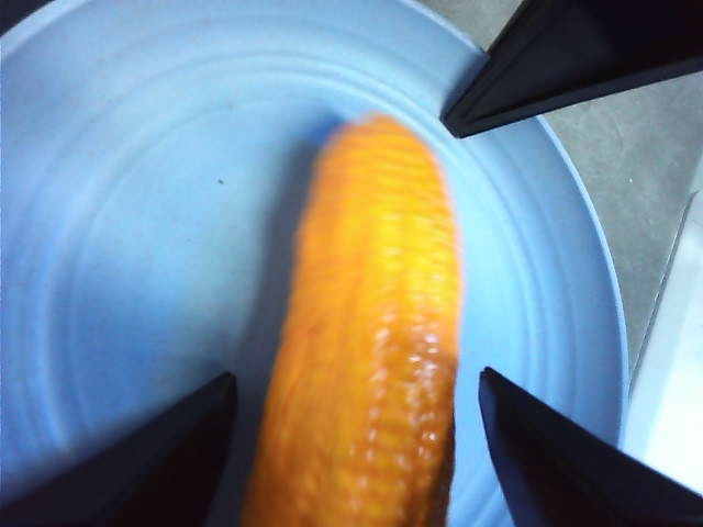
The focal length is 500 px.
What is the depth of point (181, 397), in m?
0.134
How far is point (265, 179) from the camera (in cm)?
15.9
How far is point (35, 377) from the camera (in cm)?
11.6
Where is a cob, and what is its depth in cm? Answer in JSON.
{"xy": [374, 361], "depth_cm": 10.9}
